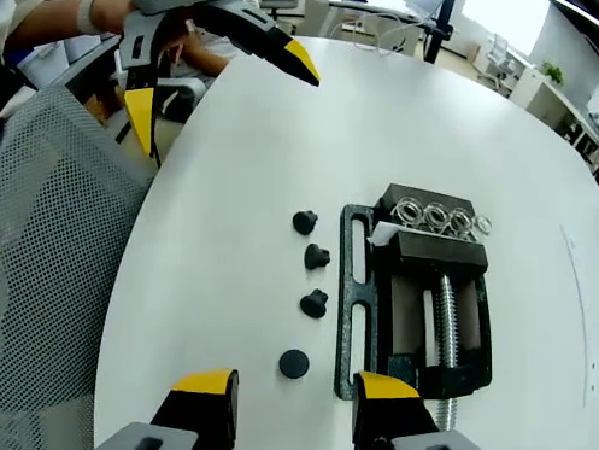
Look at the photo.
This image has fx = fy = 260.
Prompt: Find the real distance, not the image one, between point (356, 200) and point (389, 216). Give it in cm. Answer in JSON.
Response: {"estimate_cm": 5.5}

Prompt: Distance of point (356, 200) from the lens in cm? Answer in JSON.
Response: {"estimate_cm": 21.9}

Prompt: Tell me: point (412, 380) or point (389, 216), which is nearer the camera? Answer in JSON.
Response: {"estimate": "point (412, 380)"}

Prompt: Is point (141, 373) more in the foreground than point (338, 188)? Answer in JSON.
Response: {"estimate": true}

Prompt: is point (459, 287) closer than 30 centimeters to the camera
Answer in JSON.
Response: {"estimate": true}

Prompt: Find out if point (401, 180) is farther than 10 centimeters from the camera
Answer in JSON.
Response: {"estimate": true}

